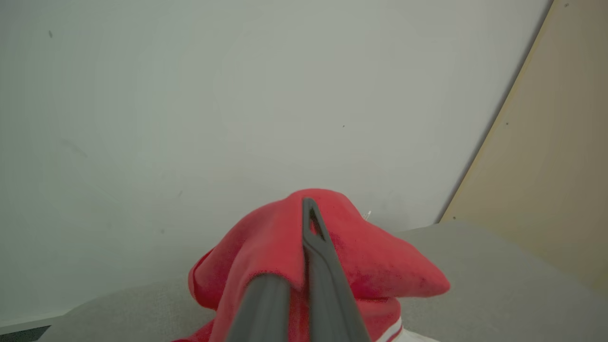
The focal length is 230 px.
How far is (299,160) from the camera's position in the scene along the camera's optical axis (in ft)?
1.55

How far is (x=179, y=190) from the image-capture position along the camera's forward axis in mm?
388

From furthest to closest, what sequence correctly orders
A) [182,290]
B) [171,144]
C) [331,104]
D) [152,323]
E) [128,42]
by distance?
[331,104]
[171,144]
[128,42]
[182,290]
[152,323]

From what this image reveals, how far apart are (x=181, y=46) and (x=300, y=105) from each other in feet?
0.64

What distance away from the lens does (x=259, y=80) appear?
0.36m

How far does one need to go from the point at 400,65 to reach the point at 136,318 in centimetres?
56.7

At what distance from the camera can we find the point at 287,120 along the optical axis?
41.4 centimetres

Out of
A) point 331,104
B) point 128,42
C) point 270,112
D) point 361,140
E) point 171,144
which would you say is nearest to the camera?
point 128,42

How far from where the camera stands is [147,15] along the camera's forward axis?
0.27m

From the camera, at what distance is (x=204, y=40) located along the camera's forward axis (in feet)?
1.00

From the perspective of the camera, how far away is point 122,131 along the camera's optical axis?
0.31 metres

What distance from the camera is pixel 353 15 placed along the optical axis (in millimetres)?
379

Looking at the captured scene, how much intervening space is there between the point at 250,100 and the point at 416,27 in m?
0.35

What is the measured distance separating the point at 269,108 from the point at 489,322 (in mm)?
431

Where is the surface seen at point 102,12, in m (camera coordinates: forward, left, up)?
(0.248, 0.229, 0.202)

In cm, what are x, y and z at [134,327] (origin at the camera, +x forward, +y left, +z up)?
(20.5, 15.5, -12.7)

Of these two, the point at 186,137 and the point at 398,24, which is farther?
the point at 398,24

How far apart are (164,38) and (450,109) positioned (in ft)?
2.11

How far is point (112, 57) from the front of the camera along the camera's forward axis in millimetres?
275

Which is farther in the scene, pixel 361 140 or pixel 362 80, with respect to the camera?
pixel 361 140

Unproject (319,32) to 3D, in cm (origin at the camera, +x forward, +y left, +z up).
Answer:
(36.5, -2.6, 25.0)

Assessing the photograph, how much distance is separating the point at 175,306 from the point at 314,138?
35.1 centimetres

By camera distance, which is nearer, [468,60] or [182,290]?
[182,290]
